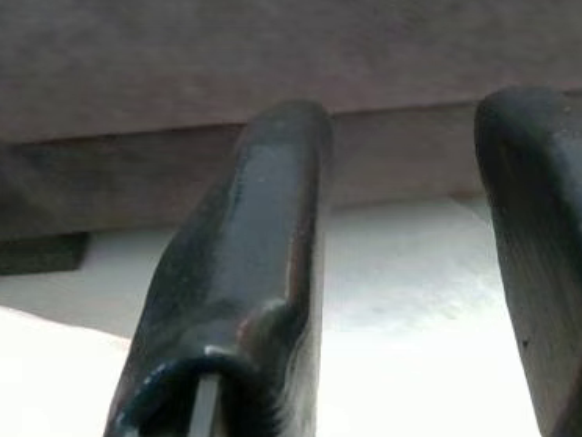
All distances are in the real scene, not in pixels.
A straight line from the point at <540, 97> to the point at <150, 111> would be 40 cm long.
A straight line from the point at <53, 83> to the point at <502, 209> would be 39 cm long.
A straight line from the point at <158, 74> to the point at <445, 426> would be 35 cm long.
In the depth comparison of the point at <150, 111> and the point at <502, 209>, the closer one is the point at <502, 209>.
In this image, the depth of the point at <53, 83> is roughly 42 cm.
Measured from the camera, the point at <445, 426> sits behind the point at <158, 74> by 10 cm.
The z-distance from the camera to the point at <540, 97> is 8 cm.
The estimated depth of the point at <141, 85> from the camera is 43 cm.
